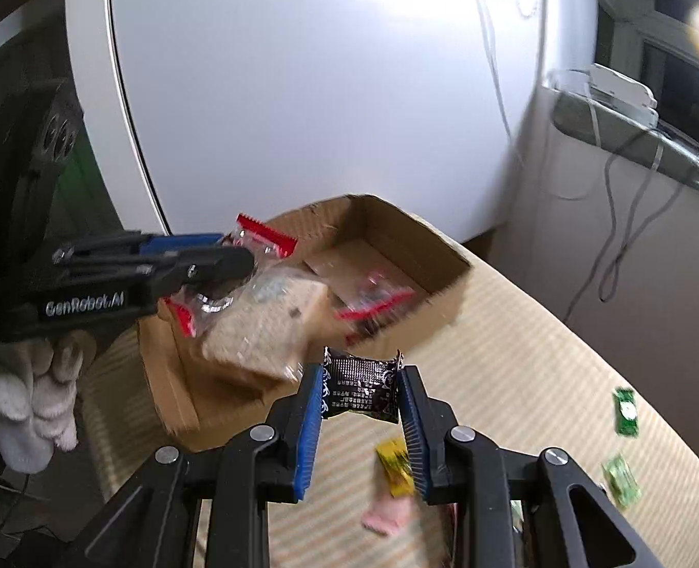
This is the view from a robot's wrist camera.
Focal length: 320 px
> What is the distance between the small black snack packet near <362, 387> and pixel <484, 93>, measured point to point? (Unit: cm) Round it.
They're about 47 centimetres apart.
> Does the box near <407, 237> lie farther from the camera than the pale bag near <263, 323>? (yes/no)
Yes.
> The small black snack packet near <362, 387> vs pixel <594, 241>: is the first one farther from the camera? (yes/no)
No.
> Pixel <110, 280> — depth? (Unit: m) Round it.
It's about 0.09 metres away.
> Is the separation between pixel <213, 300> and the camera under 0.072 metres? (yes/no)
No.
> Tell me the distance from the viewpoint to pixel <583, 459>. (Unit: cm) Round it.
Maybe 17 centimetres.
